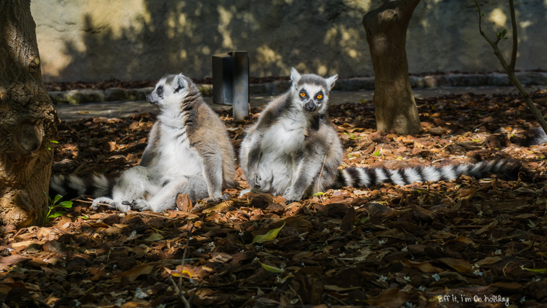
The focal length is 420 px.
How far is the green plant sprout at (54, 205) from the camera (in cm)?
315.8
